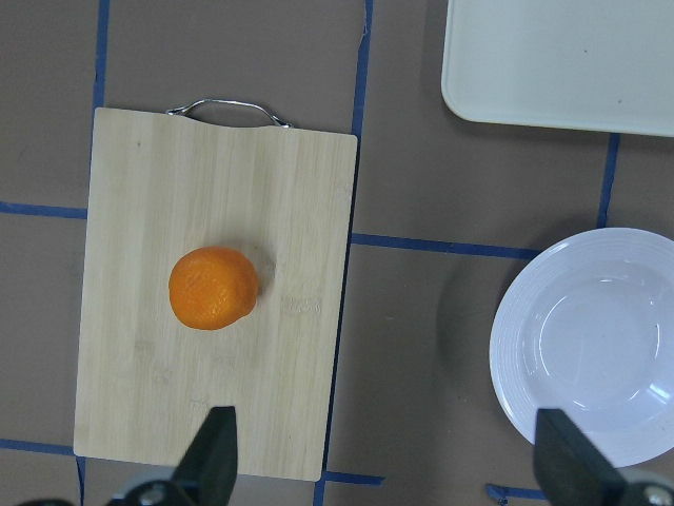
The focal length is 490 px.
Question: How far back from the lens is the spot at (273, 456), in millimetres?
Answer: 481 millimetres

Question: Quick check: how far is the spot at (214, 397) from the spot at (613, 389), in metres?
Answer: 0.391 metres

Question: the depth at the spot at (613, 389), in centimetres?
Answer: 47.7 centimetres

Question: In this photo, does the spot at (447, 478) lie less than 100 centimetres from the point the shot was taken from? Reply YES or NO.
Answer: YES

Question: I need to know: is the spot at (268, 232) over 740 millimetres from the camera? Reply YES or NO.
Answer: NO

